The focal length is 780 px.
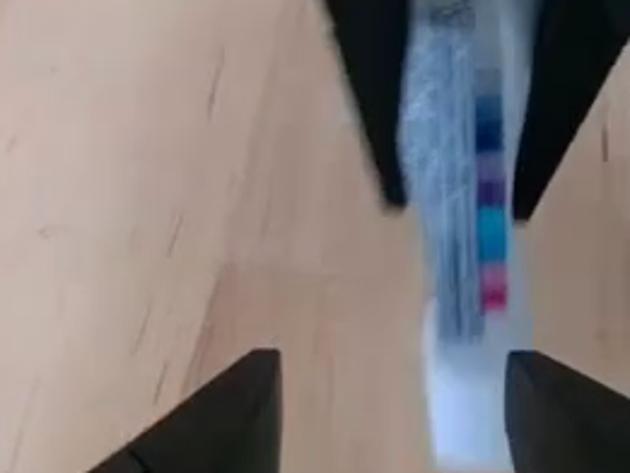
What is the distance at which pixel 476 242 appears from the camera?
116 millimetres

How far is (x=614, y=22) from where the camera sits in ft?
0.357

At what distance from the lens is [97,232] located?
0.674 feet

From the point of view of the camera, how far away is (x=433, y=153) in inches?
4.63

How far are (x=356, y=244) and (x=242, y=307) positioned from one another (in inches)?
1.22

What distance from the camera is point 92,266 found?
0.202 meters

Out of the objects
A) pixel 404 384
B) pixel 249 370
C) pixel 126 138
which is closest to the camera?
pixel 249 370

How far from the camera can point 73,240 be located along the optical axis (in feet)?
0.677

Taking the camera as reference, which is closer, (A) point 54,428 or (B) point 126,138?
(A) point 54,428

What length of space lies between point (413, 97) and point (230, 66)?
0.345 feet

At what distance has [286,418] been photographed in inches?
6.86

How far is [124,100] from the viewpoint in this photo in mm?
220

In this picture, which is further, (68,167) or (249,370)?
(68,167)

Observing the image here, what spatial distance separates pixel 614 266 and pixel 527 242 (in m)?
0.019

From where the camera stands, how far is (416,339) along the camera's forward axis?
174 mm

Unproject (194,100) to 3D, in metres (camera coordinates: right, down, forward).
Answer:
(-0.033, -0.037, 0.214)

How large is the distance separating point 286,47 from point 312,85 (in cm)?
1.5

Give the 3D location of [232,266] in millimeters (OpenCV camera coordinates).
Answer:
(-20, 7, 192)

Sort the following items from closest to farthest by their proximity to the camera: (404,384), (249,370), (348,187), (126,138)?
1. (249,370)
2. (404,384)
3. (348,187)
4. (126,138)

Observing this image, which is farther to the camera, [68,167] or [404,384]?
[68,167]

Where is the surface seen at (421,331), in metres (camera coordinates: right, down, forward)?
(0.024, 0.021, 0.174)

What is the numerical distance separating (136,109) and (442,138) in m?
0.124

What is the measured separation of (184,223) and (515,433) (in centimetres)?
11.9
